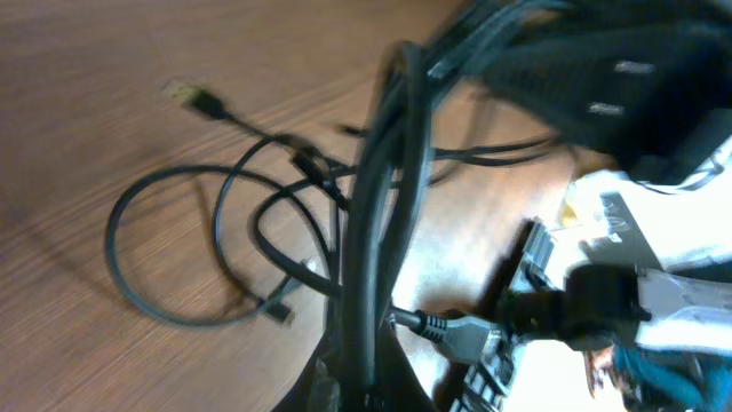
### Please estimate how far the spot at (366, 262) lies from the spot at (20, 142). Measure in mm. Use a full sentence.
The segment joining the spot at (366, 262) and the spot at (20, 142) has a length of 288 mm.

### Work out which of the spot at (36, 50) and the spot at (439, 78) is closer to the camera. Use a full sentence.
Checking the spot at (36, 50) against the spot at (439, 78), the one with less depth is the spot at (439, 78).

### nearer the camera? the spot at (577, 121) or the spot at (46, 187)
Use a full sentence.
Looking at the spot at (577, 121) and the spot at (46, 187), what sits nearer the lens is the spot at (577, 121).

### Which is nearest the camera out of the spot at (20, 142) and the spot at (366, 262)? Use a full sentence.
From the camera's viewpoint, the closer of the spot at (20, 142) and the spot at (366, 262) is the spot at (366, 262).

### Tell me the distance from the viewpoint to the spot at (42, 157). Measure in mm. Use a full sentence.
The photo places the spot at (42, 157) at a depth of 248 mm.

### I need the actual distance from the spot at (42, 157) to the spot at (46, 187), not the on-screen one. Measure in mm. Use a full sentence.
The straight-line distance between the spot at (42, 157) and the spot at (46, 187) is 21 mm.

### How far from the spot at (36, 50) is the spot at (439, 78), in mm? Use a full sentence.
The straight-line distance between the spot at (439, 78) and the spot at (36, 50) is 320 mm.

